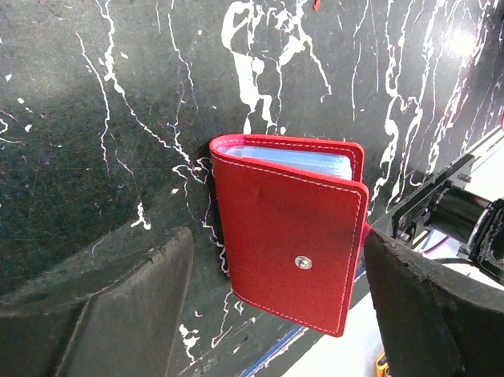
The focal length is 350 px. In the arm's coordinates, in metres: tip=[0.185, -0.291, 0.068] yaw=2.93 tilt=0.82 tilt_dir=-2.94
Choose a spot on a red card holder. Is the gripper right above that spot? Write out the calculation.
Red card holder: pixel (292, 209)
Going straight down, the gripper lands at: (227, 196)
Offset right in the picture ≈ 0.014 m
Offset up in the picture ≈ 0.001 m
Picture right, in the arm's axes = (cos(yaw), sin(yaw)) = (cos(2.93), sin(2.93)) = (-0.978, 0.210)
Picture up, in the arm's axes = (-sin(yaw), cos(yaw)) = (-0.210, -0.978)
Move = offset right × picture right + offset up × picture up = 0.014 × (-0.978, 0.210) + 0.001 × (-0.210, -0.978) = (-0.014, 0.002) m
New position = tip + move = (0.185, -0.291) + (-0.014, 0.002) = (0.171, -0.289) m
Distance to move = √((-0.014)² + 0.002²) = 0.014 m
Lined up (within 0.02 m)? 0.014 < 0.02, so yes
